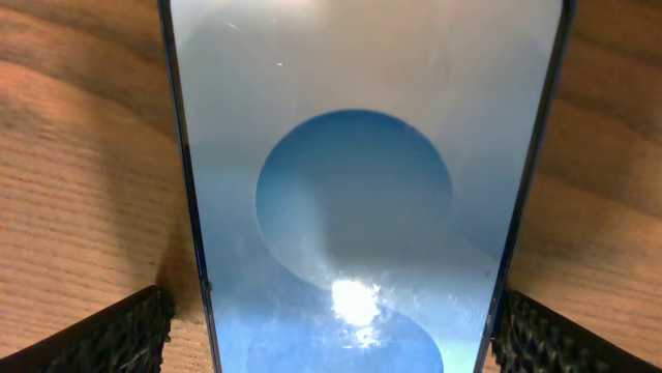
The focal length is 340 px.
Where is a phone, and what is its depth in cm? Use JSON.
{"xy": [362, 105], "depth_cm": 6.8}
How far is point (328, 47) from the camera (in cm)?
6.3
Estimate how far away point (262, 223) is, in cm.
7.9
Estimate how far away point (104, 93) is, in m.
0.075
